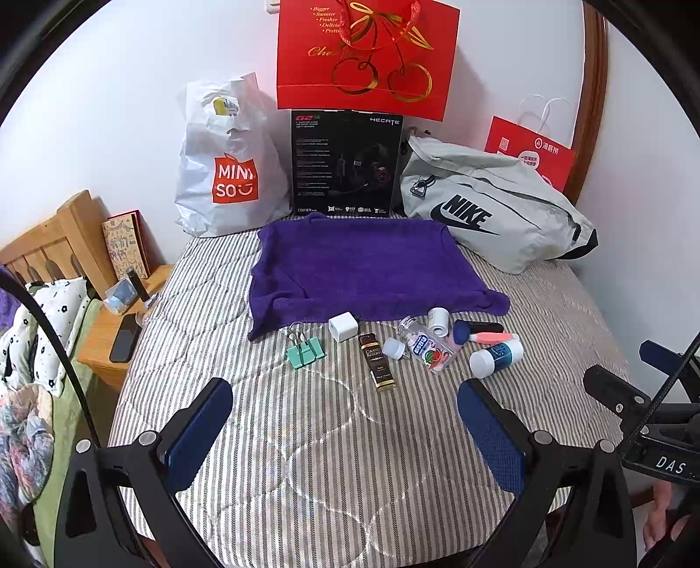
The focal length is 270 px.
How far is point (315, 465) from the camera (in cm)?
23.5
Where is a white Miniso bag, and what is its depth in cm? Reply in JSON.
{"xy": [232, 182], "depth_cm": 40.0}
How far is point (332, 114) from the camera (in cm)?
39.6
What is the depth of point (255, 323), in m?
0.315
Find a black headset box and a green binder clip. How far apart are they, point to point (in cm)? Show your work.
Black headset box: pixel (344, 152), depth ~ 45.5 cm
Green binder clip: pixel (305, 351), depth ~ 31.7 cm
Difference in the image plane ~ 34.9 cm
Depth difference = 45.5 - 31.7 = 13.8 cm
Total distance = sqrt(difference in the image plane**2 + depth difference**2) = sqrt(34.9**2 + 13.8**2) = 37.5 cm
